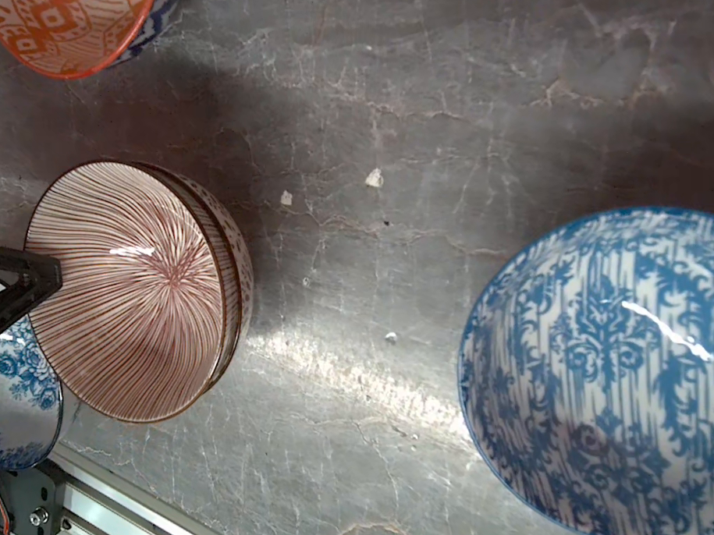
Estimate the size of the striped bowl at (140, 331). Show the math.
True size ≈ 11.4 cm
Edge pixels: (138, 164), (138, 422)
Size in the image = 422 - 164 = 258 px
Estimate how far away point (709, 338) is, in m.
0.207
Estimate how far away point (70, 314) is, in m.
0.274
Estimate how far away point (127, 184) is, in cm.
24.7
